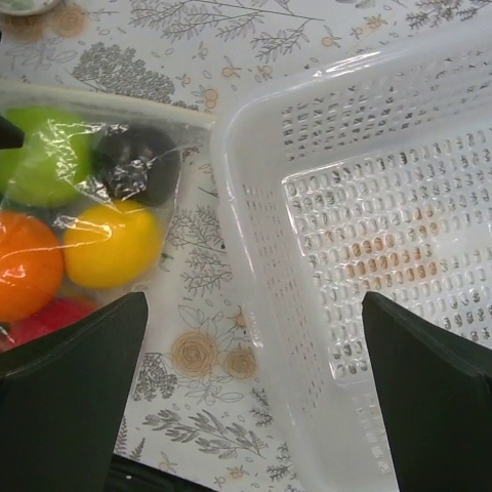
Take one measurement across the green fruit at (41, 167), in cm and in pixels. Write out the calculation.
Actual size ≈ 7.1 cm
Edges: (31, 205), (57, 109)
Size in pixels = √((57 − 31)² + (205 − 109)²) = 99 px
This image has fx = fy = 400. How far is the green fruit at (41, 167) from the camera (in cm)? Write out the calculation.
Depth = focal length × actual size ÷ size in pixels = 400 × 7.1 ÷ 99 = 28.7 cm
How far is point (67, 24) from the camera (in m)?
0.347
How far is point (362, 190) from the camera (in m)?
0.339
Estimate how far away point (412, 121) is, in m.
0.311
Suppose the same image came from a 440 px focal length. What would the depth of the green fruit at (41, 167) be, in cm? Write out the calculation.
Depth = focal length × actual size ÷ size in pixels = 440 × 7.1 ÷ 99 = 31.6 cm
